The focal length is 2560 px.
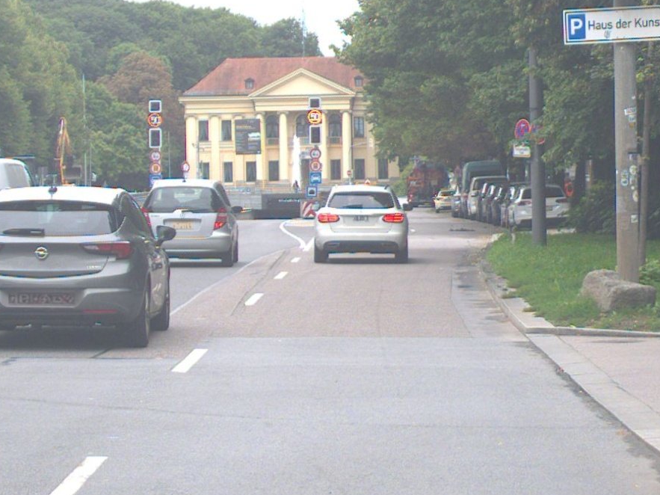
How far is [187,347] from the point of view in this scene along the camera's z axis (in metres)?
24.4

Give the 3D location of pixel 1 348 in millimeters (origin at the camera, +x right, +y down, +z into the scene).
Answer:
(-3074, 939, 24051)

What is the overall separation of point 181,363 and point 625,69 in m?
14.6

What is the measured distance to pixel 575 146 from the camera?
4014 centimetres

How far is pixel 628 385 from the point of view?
1924cm

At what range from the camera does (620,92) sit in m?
35.4

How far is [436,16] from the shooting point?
5222 cm

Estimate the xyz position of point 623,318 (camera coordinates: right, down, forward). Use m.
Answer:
(2.88, 0.70, 25.11)

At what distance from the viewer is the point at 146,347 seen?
22.4m

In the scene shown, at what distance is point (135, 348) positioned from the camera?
24.2m

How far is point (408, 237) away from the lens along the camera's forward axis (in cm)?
4704

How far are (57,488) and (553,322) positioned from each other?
1426cm

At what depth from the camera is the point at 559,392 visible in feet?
62.5

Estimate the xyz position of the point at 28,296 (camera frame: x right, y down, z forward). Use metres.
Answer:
(-2.58, 0.41, 21.90)
